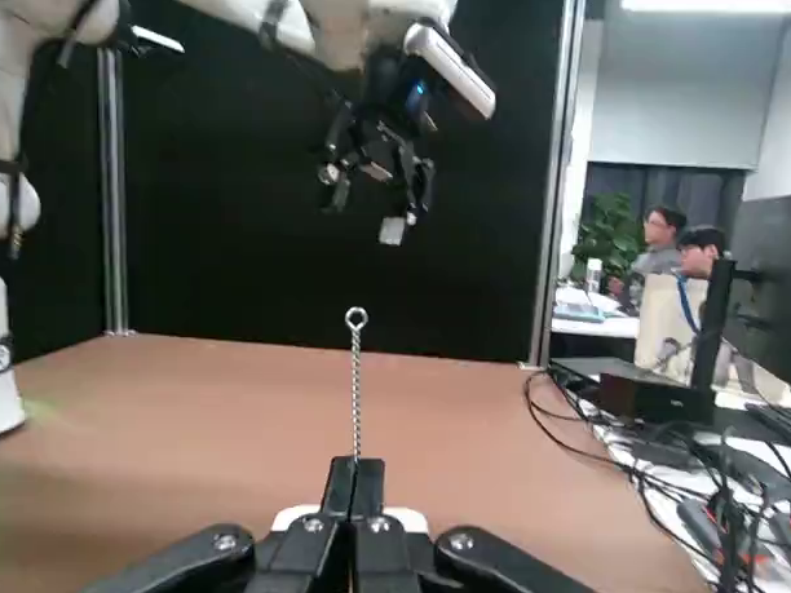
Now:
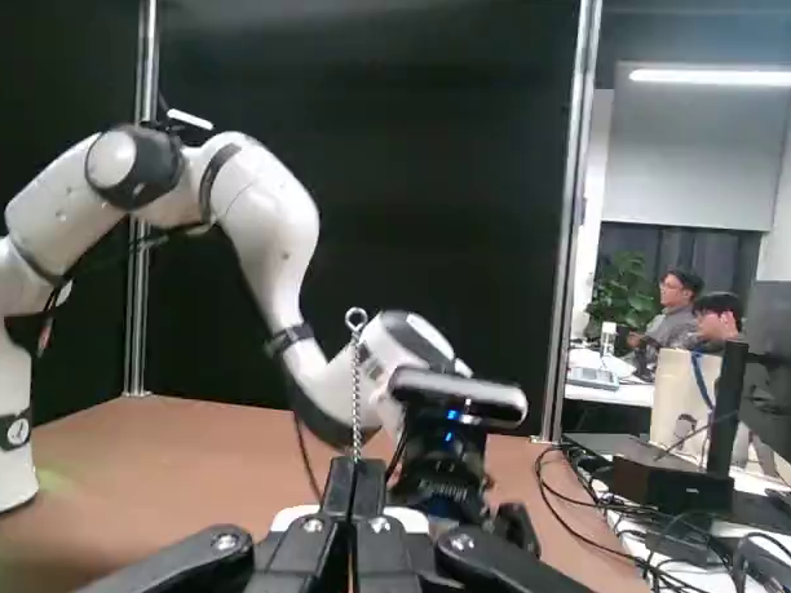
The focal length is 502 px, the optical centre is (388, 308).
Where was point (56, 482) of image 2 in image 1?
[42, 412]
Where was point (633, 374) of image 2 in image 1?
[618, 309]
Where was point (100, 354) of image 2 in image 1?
[79, 292]
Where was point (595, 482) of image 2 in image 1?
[582, 402]
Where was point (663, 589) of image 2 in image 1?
[648, 489]
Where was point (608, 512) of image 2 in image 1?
[594, 426]
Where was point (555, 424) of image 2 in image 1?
[542, 350]
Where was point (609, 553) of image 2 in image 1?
[596, 460]
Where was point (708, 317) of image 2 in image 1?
[692, 251]
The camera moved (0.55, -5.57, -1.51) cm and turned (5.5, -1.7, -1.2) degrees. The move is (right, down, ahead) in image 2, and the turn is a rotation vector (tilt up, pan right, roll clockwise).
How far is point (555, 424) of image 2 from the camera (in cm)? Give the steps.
Match in image 1: (542, 350)
Lens distortion: small
Corrected for the turn = (542, 350) rotated by (-5.5, 1.7, 1.2) degrees = (559, 403)
Disparity in y = 403 - 424 = -21 px
Pixels from centre = 403 - 308 = 95 px
Depth = (focal length * move down - pixels from centre * move ahead) / disparity = (502 * (-5.57) - 95 * (-1.51)) / (-21) = (-2796.14 - (-143.45)) / (-21) = -2652.69 / (-21) = 126.3 cm
